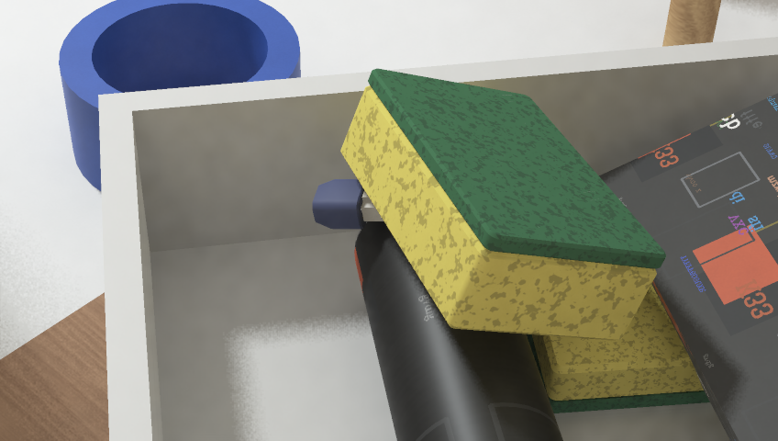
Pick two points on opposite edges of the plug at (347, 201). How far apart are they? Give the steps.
True span ≈ 1.9 cm
Opposite edges: (347, 179), (347, 229)
Apparent span = 229 − 179 = 50 px
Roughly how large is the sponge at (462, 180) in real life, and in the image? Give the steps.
True span ≈ 12.4 cm
Opposite edges: (370, 74), (601, 339)
Apparent span = √((601 − 370)² + (339 − 74)²) = 352 px
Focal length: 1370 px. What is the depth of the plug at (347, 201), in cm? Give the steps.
Distance from the camera = focal length × true span / apparent span = 1370 × 1.9 / 50 = 52.1 cm
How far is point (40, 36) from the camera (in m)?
0.687
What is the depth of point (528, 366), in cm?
46.0
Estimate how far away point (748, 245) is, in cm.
49.0
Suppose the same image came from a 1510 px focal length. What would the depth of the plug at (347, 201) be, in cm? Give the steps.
Distance from the camera = focal length × true span / apparent span = 1510 × 1.9 / 50 = 57.4 cm
